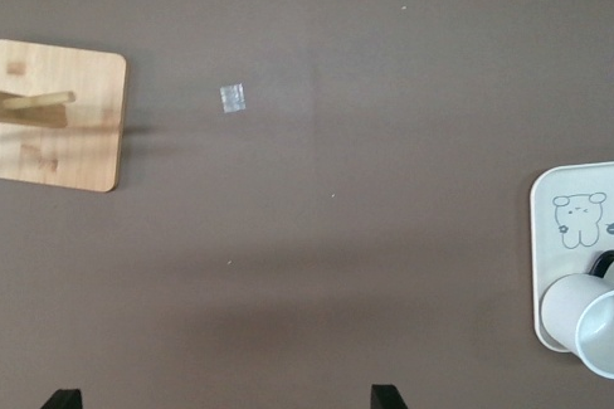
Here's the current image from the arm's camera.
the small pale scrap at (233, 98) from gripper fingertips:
443 millimeters.
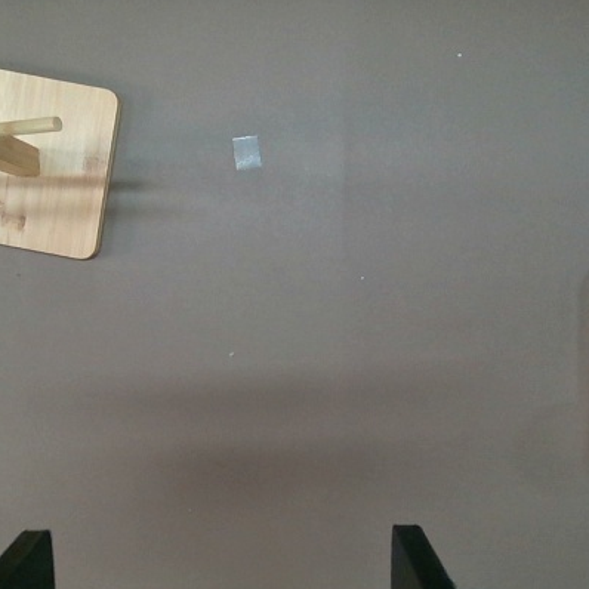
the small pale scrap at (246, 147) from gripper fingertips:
439 millimeters.
